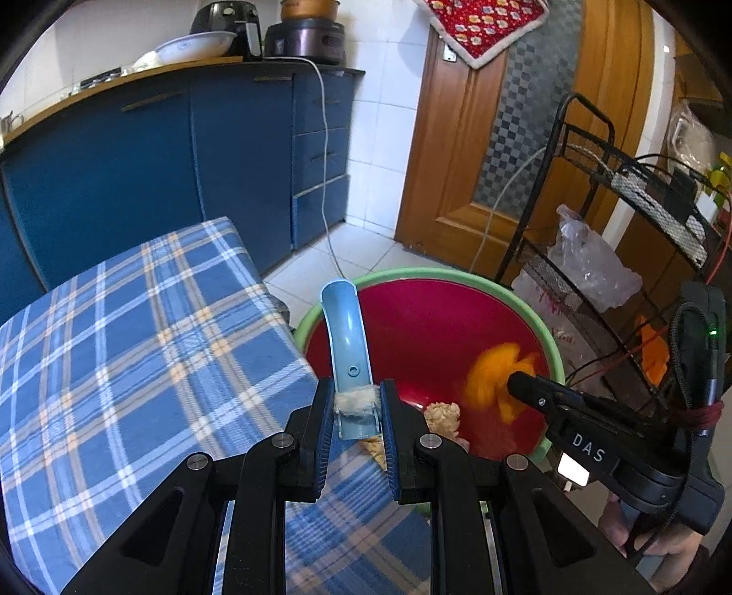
Which one is less deep in the scene, point x=447, y=360 or point x=229, y=201? -> point x=447, y=360
Who's farther from the camera here, point x=247, y=346 or point x=312, y=422? -> point x=247, y=346
How much farther away does point x=422, y=204 sit than point x=461, y=162, in cm? -> 18.7
